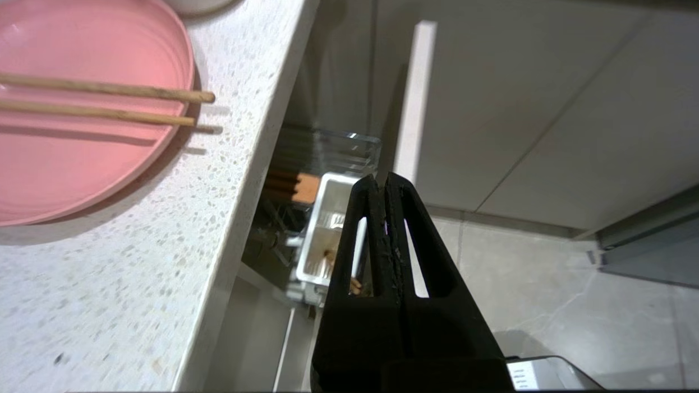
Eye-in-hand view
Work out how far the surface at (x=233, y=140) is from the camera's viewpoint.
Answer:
It's roughly 11.2in from the lens.
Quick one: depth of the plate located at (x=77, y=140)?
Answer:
Roughly 10.8in.
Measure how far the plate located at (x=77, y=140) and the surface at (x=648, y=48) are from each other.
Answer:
That's roughly 25.5in.
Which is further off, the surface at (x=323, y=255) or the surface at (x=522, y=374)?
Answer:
The surface at (x=522, y=374) lies farther out.
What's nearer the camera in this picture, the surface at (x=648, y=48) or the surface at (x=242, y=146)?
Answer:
The surface at (x=242, y=146), I think.
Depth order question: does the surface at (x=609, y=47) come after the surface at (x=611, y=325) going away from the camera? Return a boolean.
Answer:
false
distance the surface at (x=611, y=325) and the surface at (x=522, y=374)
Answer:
Around 19.1in, point to point.
